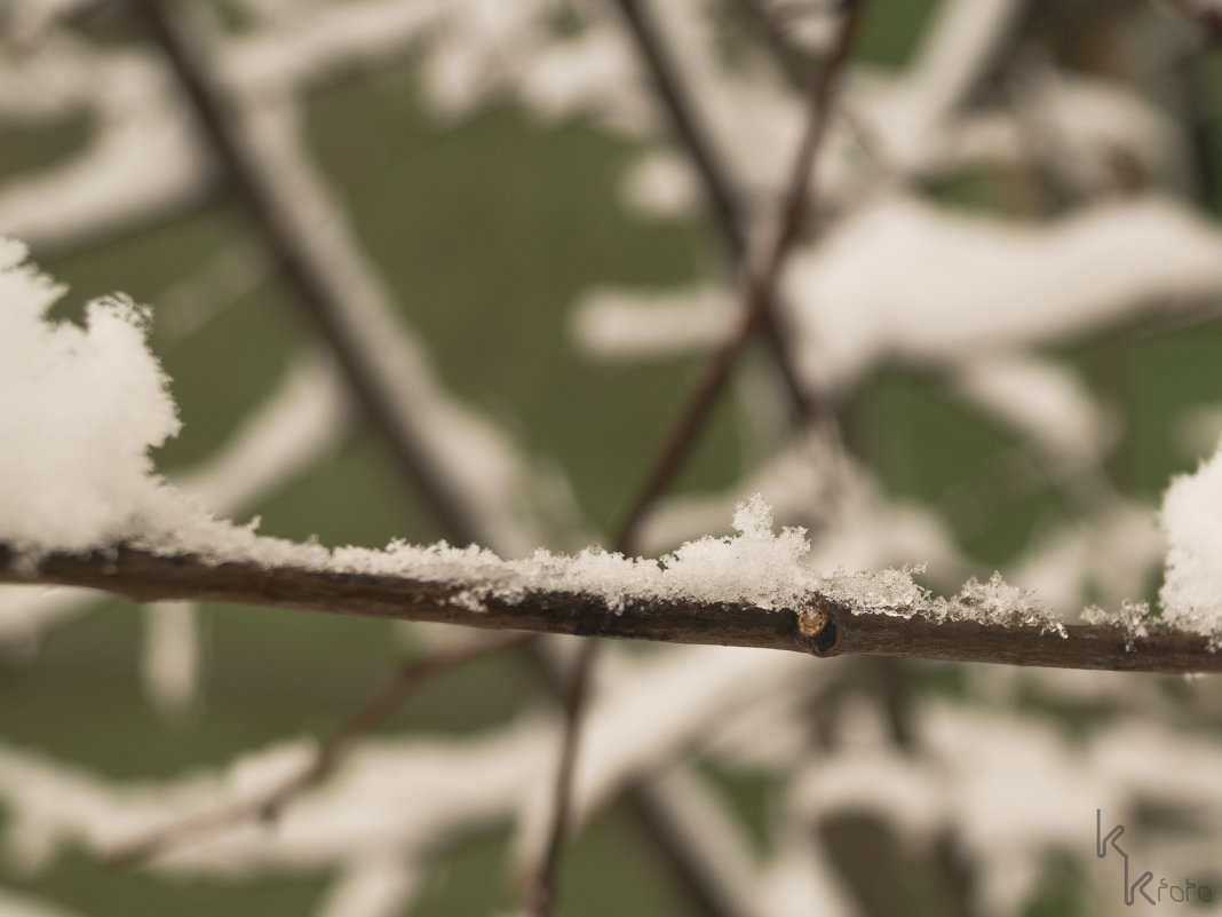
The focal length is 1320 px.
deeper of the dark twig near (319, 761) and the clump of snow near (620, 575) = dark twig
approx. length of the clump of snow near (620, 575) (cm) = 4.7
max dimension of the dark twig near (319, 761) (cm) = 7.6
